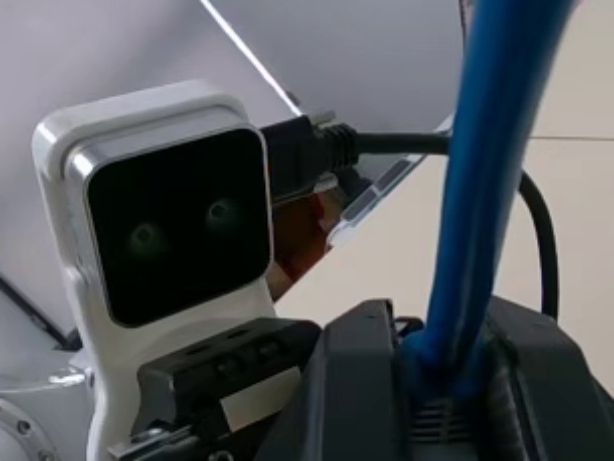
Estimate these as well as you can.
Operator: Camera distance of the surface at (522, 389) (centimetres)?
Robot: 6.9 centimetres.
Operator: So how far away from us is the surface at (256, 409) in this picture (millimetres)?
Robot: 166 millimetres.
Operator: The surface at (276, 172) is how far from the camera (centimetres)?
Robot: 18.9 centimetres.
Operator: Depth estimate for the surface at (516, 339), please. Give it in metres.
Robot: 0.076 metres.
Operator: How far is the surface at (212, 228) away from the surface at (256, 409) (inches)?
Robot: 1.6 inches.
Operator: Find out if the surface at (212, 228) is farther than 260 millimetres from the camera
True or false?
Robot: False.
